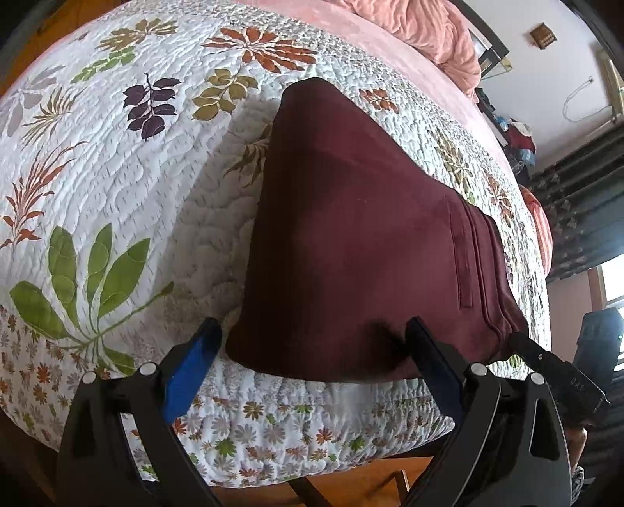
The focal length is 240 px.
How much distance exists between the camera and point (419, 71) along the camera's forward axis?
0.577m

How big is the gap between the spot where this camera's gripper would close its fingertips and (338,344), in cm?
2.6

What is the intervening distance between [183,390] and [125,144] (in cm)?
18.1

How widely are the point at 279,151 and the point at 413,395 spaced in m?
0.228

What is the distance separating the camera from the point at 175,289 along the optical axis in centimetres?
12.8

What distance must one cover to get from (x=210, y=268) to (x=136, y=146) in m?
0.118

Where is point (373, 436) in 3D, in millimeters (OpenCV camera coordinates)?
(48, 144, 146)

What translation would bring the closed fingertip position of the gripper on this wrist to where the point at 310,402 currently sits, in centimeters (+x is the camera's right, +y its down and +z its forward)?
(-0.2, 6.5, 1.0)

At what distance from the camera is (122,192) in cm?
12.3

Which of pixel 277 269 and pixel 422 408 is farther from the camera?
pixel 422 408

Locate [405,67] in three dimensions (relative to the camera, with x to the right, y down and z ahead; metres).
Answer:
(0.275, -0.565, 0.512)

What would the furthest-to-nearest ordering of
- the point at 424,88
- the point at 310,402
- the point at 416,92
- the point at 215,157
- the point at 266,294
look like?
1. the point at 424,88
2. the point at 416,92
3. the point at 215,157
4. the point at 310,402
5. the point at 266,294

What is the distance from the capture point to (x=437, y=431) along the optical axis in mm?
175

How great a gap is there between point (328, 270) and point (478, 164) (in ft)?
1.840

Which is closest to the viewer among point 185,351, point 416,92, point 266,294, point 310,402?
point 185,351

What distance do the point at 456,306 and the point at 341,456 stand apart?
14.8 cm

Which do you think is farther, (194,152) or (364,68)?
(364,68)

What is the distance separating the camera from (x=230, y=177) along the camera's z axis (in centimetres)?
16.5

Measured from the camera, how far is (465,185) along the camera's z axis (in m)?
0.366

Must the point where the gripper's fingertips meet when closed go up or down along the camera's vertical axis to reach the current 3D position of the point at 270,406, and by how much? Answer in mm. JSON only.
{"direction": "down", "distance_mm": 61}

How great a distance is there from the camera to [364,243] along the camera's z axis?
0.130 m

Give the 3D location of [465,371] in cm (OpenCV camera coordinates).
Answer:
(5.6, 4.3, 6.7)

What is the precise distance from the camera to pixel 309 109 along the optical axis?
0.496 feet

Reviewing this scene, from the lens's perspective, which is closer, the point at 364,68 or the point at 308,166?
the point at 308,166

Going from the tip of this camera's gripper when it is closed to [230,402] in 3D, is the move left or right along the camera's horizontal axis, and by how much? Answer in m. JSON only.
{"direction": "left", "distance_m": 0.050}

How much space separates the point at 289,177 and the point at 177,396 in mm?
120

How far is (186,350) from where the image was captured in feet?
0.257
